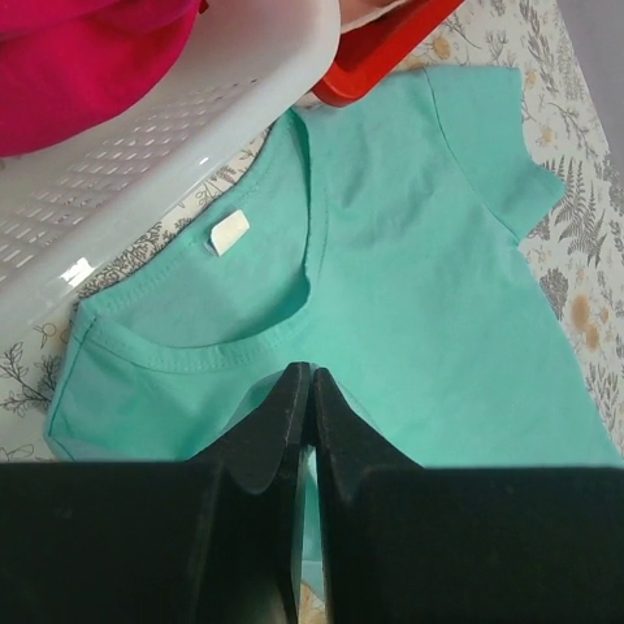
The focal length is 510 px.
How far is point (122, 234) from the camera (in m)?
0.167
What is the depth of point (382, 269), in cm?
37.7
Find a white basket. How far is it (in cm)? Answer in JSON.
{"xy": [5, 234], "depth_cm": 18.9}
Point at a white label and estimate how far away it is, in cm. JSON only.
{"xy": [225, 234], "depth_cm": 30.0}
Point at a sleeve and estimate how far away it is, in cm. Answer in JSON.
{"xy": [476, 98], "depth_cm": 43.8}
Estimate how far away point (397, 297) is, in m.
0.387
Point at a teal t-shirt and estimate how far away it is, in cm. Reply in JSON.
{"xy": [378, 269], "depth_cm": 37.5}
